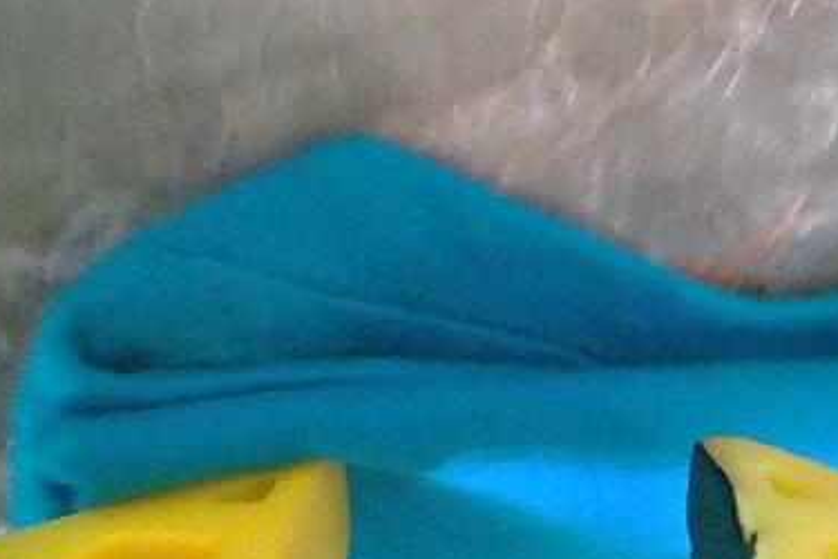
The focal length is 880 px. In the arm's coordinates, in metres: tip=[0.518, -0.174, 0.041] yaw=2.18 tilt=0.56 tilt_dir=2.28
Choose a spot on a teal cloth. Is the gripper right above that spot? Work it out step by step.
Teal cloth: at (530, 338)
Where the gripper would land: (475, 448)
Offset right in the picture ≈ 0.013 m
Offset up in the picture ≈ 0.006 m
Picture right, in the arm's axes = (cos(yaw), sin(yaw)) = (cos(2.18), sin(2.18)) = (-0.572, 0.820)
Picture up, in the arm's axes = (-sin(yaw), cos(yaw)) = (-0.820, -0.572)
Move = offset right × picture right + offset up × picture up = 0.013 × (-0.572, 0.820) + 0.006 × (-0.820, -0.572) = (-0.012, 0.007) m
Target = tip + move = (0.518, -0.174) + (-0.012, 0.007) = (0.506, -0.167) m
Distance to move = √((-0.012)² + 0.007²) = 0.014 m
Lined up (within 0.02 m)? 0.014 < 0.02, so yes
